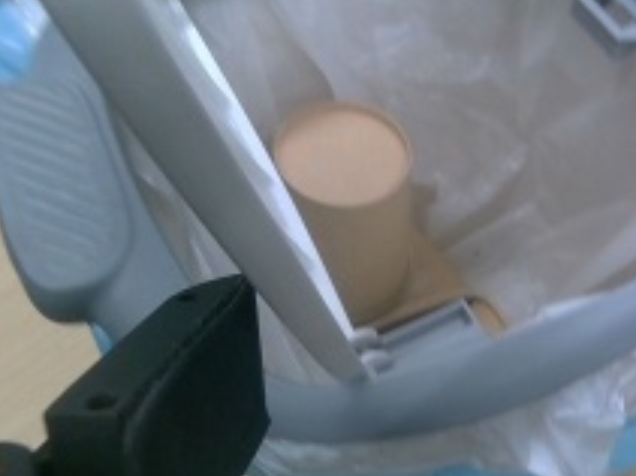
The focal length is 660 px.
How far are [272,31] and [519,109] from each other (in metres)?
0.124

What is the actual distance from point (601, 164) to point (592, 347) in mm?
160

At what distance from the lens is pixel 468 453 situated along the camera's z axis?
0.480 ft

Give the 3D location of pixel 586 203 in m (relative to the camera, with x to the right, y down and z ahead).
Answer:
(0.125, -0.017, 0.289)

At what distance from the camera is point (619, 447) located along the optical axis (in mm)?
223

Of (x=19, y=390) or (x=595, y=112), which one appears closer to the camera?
(x=595, y=112)

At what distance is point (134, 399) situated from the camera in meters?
0.069

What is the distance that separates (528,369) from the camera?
0.440ft

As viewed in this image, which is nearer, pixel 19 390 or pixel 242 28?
pixel 242 28

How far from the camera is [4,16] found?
214 mm

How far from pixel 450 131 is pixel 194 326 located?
272 millimetres

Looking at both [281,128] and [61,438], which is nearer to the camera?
[61,438]

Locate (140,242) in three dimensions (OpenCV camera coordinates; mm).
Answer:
(-39, 1, 157)

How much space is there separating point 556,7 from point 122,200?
0.578ft

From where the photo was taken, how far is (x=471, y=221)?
1.168 ft

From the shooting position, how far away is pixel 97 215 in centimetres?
16.0

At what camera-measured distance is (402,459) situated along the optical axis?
147mm

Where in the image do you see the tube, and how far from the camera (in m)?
[348,191], 0.262 m
